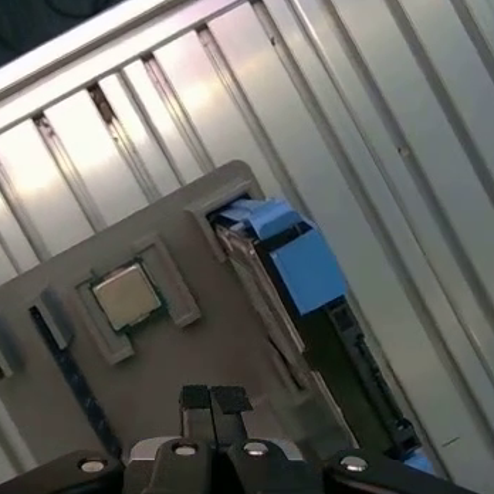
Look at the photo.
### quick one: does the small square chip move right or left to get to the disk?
right

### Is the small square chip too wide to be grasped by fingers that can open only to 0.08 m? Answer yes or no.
no

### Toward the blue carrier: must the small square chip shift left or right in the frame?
right

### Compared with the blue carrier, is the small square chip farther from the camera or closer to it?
farther

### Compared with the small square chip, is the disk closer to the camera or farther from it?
closer

